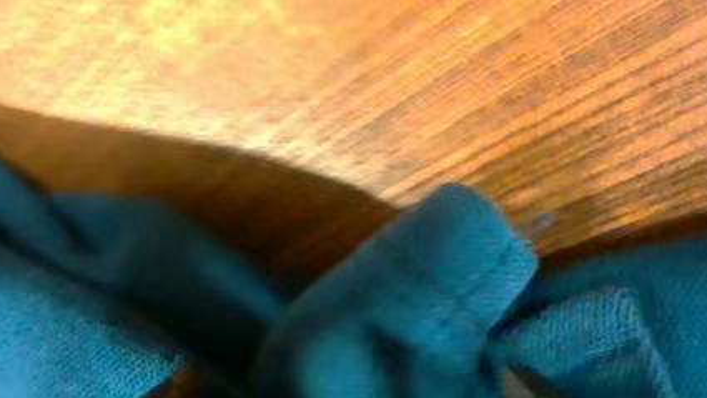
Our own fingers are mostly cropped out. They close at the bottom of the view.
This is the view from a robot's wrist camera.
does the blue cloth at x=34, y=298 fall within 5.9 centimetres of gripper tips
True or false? False.
